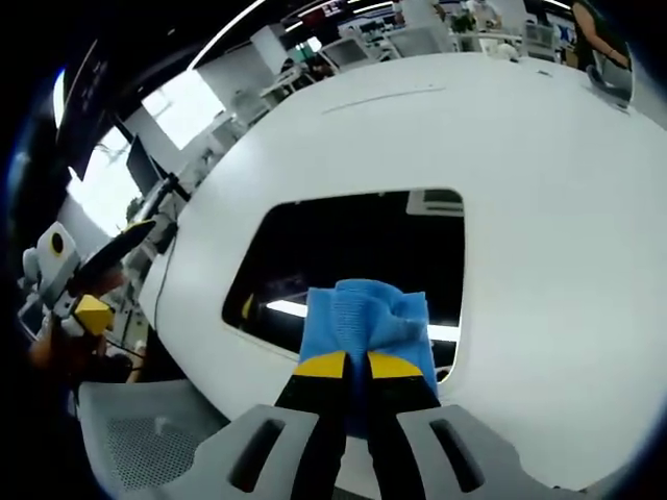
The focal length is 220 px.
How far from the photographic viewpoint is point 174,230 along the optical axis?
0.463 metres

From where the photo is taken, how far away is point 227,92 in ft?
12.131

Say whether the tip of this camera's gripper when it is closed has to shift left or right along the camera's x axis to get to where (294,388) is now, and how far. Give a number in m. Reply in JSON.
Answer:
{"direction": "left", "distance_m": 0.033}

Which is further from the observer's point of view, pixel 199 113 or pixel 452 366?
pixel 199 113

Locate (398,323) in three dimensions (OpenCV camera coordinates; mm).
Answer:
(25, 33, 101)

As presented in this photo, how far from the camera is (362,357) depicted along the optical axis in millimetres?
100

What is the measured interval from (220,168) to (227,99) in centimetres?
540.6

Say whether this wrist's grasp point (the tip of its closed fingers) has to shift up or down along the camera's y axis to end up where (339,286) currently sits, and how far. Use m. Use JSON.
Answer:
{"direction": "up", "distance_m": 0.038}

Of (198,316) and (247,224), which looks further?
(247,224)

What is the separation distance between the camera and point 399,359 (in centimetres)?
9.6

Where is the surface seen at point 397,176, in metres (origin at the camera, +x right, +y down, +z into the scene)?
(0.052, -0.083, 0.217)

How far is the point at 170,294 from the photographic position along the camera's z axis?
1.008 ft

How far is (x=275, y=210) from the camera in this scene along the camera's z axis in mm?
266

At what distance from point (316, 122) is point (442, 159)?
0.341 metres

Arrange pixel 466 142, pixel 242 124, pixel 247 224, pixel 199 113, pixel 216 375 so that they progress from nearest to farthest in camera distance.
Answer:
pixel 216 375 → pixel 466 142 → pixel 247 224 → pixel 242 124 → pixel 199 113

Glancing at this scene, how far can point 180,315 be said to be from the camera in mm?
256

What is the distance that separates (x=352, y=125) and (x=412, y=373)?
37.6 cm

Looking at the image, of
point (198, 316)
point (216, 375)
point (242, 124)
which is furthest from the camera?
point (242, 124)

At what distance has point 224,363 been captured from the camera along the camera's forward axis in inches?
7.00

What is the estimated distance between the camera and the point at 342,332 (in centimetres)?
10.6

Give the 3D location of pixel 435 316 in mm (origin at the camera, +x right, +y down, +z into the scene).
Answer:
(55, 39, 128)

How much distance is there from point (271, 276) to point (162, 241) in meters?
0.496

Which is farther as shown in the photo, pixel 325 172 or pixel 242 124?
pixel 242 124

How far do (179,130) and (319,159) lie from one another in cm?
529.1

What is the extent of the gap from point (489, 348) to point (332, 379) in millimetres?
96

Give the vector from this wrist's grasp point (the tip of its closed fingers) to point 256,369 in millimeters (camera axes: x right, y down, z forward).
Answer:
(-90, 44, 33)

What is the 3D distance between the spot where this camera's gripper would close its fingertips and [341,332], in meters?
0.031
